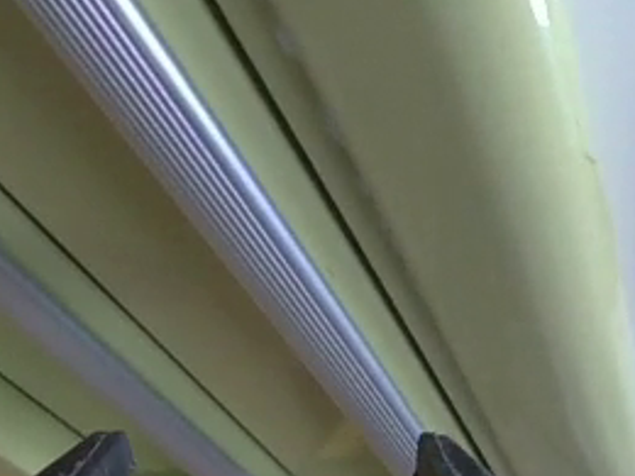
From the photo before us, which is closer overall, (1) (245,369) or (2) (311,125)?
(2) (311,125)

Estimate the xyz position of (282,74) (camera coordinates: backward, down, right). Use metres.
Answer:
(-0.133, -0.022, -0.005)

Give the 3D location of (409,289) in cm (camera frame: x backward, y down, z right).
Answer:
(-17.3, 0.9, 1.6)

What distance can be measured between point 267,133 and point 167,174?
16 mm

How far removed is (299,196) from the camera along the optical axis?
5.94 inches

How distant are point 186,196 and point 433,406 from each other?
84 mm

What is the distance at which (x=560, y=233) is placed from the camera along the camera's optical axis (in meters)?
0.157

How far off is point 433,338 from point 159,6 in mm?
90

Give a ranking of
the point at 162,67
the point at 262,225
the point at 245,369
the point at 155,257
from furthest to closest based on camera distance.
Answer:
the point at 245,369 → the point at 155,257 → the point at 262,225 → the point at 162,67

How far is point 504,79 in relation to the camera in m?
0.131

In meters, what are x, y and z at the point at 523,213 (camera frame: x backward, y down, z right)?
(-0.150, -0.004, 0.032)

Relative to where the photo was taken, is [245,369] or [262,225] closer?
[262,225]

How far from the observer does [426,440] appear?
137 millimetres

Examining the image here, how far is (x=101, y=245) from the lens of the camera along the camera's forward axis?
7.30 inches

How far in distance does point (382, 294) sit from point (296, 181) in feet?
0.117

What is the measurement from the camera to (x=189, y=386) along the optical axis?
232 mm

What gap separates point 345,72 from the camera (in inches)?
5.07

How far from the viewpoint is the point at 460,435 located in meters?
0.215

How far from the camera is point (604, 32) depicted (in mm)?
166

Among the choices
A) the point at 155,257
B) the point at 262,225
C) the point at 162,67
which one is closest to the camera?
the point at 162,67

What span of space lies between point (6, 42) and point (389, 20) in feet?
0.201

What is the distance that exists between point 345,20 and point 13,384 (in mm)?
173

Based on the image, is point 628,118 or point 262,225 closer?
point 262,225
